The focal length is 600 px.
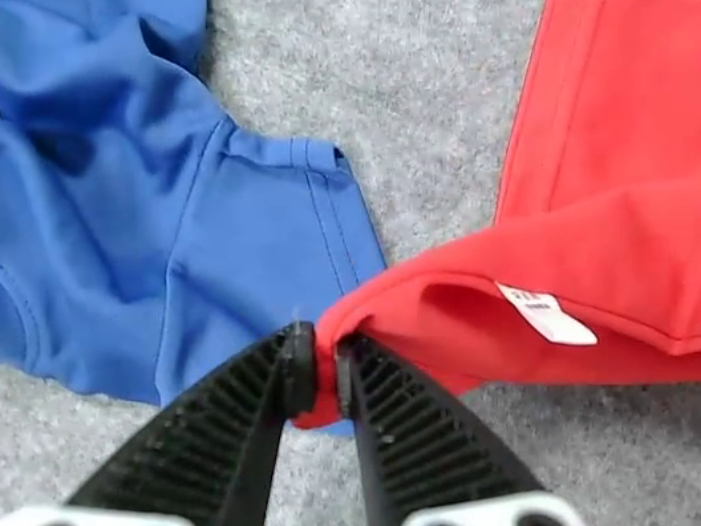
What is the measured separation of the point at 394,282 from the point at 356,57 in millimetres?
121

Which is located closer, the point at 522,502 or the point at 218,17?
the point at 522,502

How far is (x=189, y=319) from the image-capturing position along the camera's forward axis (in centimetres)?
19.9

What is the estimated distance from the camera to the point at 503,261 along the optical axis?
142mm

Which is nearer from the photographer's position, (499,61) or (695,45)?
(695,45)

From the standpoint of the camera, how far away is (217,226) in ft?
0.715

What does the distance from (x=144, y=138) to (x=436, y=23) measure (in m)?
0.117

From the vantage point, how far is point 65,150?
0.694 ft

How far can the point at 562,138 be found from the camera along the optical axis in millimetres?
201

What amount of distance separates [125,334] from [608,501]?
171 millimetres

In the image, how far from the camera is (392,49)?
0.744ft

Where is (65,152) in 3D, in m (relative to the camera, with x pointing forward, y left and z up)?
(0.212, 0.101, 0.039)

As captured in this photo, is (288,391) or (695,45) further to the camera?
(695,45)

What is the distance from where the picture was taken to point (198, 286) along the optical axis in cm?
21.1

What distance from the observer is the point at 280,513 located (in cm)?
21.1

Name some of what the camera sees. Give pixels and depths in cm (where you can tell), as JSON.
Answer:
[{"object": "red shirt", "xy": [647, 189]}, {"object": "rumpled blue fabric shirt", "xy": [104, 189], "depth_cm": 21.4}, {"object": "small white tag", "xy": [546, 316]}]

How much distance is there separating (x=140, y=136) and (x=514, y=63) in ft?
0.458

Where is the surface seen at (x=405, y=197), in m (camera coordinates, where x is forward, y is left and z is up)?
(0.222, -0.020, 0.024)
